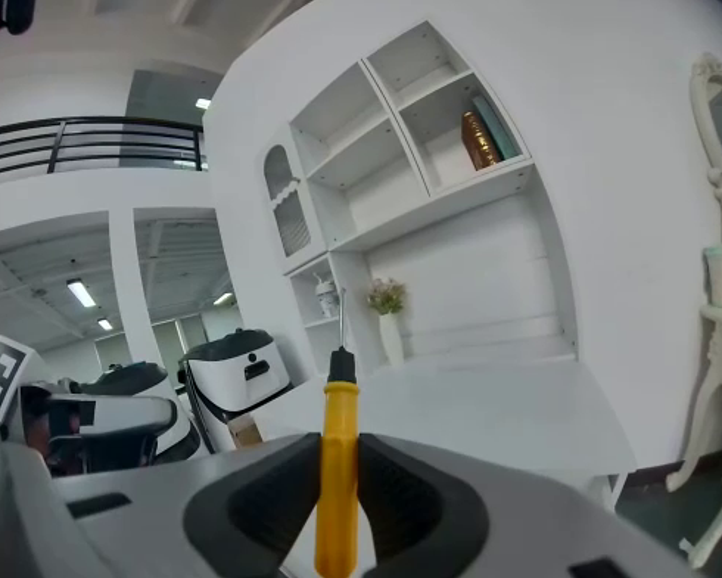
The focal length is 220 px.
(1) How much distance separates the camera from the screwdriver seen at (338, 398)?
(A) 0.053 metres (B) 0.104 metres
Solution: (B)
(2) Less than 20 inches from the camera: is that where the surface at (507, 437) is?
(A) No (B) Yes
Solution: (B)
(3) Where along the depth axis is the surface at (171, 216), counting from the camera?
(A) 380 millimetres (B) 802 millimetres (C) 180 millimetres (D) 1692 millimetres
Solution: (D)
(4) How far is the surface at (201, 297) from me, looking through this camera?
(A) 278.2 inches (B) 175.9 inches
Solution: (B)
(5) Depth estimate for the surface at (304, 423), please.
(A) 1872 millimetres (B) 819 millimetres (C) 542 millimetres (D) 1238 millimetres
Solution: (C)
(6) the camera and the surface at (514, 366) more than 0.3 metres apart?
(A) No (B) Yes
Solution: (B)
